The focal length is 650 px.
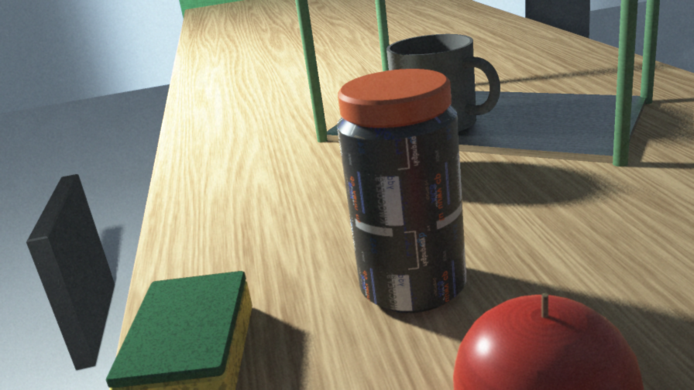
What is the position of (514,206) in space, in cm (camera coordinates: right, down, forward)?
(12.8, 0.9, 49.4)

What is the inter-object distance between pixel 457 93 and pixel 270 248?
0.25m

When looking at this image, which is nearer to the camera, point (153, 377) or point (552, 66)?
point (153, 377)

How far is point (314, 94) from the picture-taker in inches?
25.75

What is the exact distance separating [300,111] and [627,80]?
1.291 ft

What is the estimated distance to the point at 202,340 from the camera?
0.34 m

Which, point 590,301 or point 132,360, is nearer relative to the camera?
point 132,360

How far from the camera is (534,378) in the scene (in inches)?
9.44

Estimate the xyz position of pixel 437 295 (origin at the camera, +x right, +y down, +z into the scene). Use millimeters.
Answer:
(53, 59, 378)

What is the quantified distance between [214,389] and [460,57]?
0.40 metres

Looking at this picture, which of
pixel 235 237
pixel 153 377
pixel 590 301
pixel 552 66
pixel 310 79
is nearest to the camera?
pixel 153 377

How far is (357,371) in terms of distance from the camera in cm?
34.7

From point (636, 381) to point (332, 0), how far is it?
56.60 inches

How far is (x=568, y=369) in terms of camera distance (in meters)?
0.24

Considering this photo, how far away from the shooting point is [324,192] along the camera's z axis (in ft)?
1.84

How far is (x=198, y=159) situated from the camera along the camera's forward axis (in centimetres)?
67.8

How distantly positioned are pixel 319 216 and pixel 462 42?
0.843 feet

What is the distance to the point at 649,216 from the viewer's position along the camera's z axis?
1.493 ft

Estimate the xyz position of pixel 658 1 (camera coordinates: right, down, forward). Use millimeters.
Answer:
(296, -184, 613)

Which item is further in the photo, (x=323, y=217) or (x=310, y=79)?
(x=310, y=79)

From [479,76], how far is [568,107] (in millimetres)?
185

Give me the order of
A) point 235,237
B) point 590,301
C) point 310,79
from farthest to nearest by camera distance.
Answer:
point 310,79 → point 235,237 → point 590,301

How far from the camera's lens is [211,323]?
0.36 meters
